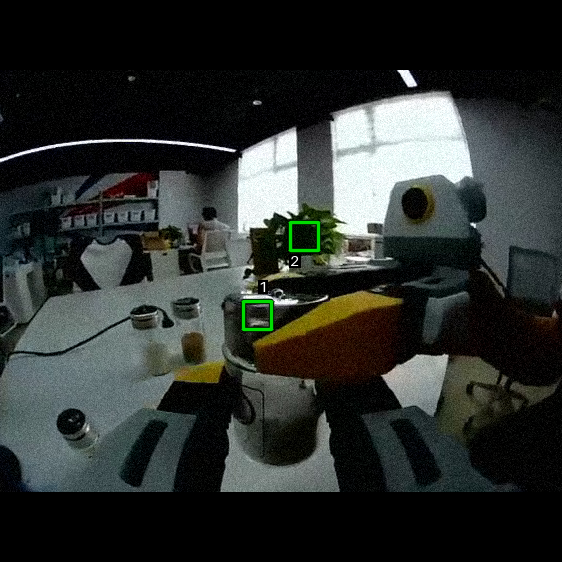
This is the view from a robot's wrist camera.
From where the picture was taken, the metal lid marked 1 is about 7.3 cm away.
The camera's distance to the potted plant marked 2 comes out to 93.1 cm.
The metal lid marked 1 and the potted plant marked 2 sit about 88.9 cm from each other.
